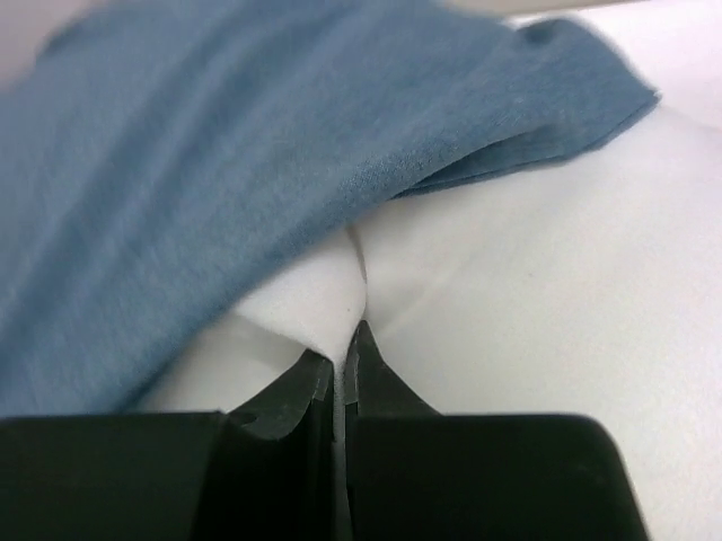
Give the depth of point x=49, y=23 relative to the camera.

About 57.3cm.

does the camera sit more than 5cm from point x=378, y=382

yes

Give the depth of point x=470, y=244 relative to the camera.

Around 21.8cm.

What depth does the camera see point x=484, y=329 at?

20.1cm, roughly.

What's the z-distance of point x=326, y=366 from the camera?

The camera is 10.3cm from point x=326, y=366.

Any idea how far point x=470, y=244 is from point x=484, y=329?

They're about 4.3cm apart.

